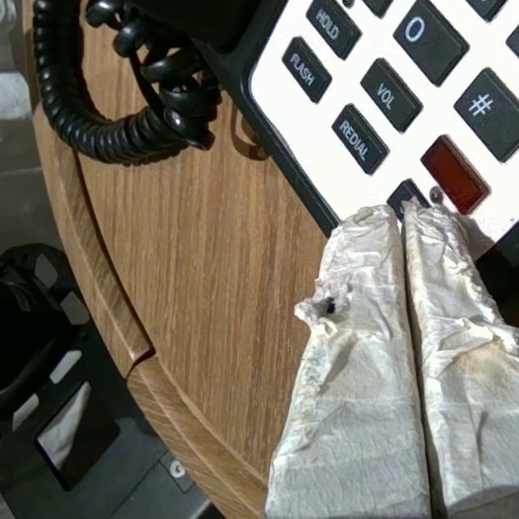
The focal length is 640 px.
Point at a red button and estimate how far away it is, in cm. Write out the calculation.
Location: (457, 179)
Endpoints: (431, 146), (476, 203)
Apparent span = sqrt((476 - 431)^2 + (203 - 146)^2) = 73 px
True span ≈ 1.4 cm
Distance = focal length * true span / apparent span = 640 * 1.4 / 73 = 12.3 cm
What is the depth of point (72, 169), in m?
0.255
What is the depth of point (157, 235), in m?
0.230
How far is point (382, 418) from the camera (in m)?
0.079
